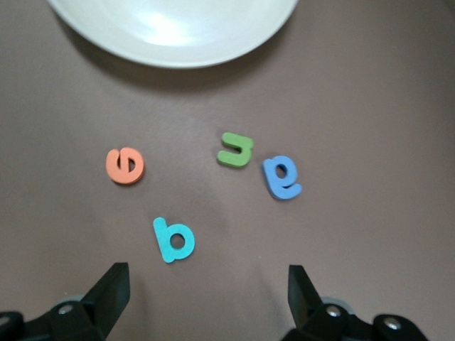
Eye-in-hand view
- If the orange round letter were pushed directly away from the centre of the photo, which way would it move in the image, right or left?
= left
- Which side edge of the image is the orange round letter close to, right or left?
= left
